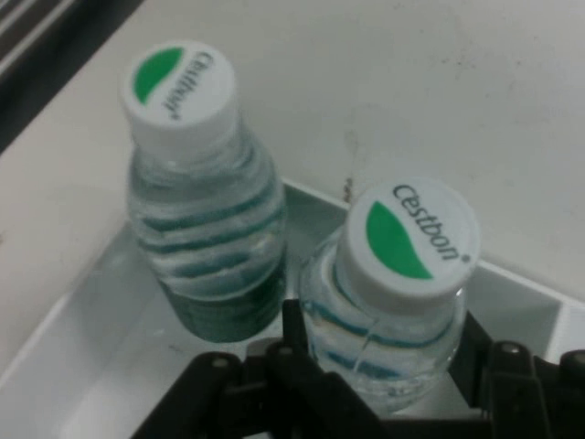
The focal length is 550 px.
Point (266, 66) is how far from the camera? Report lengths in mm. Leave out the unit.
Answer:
377
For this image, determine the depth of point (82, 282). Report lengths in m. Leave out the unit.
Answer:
0.230
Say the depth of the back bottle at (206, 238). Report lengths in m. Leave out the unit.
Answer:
0.185
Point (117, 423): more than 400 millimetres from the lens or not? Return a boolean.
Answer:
false
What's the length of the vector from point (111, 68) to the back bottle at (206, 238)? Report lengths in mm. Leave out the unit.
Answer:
242
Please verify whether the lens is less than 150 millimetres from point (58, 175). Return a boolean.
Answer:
false
